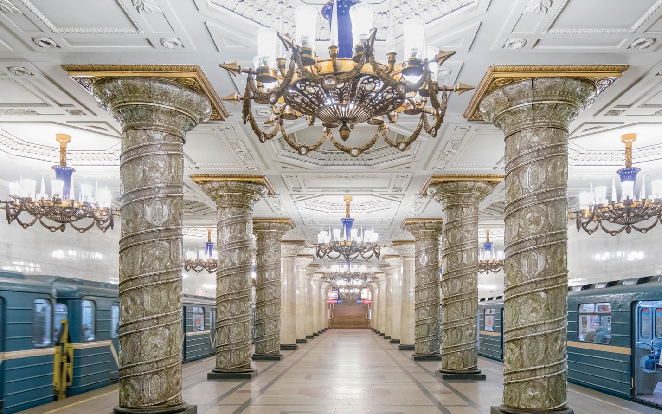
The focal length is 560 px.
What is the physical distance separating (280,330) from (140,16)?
16763mm

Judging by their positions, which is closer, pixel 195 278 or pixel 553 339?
pixel 553 339

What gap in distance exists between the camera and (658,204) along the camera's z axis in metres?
9.80

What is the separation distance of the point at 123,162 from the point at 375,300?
41.6 metres

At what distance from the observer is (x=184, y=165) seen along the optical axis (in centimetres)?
1209

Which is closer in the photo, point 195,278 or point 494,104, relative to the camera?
point 494,104

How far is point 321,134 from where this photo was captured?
35.9ft

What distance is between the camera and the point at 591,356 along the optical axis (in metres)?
10.8

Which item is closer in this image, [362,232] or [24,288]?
[24,288]

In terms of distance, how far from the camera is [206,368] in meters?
15.1

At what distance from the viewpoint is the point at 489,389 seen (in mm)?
10742

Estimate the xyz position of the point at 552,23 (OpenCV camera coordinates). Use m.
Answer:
(2.34, -1.93, 5.88)

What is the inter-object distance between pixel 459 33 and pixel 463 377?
8488mm

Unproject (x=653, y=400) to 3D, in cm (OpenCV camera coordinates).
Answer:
(538, 322, 900)

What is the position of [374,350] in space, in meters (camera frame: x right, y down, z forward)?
(1.80, 5.95, 22.81)

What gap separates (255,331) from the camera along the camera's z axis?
1682cm

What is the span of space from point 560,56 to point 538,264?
2.57m

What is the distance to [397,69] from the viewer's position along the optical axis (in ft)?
15.3

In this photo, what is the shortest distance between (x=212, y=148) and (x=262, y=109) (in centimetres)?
229

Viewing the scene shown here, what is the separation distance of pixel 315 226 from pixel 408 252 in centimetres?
518

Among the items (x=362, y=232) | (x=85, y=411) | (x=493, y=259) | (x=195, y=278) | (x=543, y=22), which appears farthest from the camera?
(x=195, y=278)

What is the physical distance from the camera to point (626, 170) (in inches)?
397

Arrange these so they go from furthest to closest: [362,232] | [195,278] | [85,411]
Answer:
[195,278] > [362,232] > [85,411]
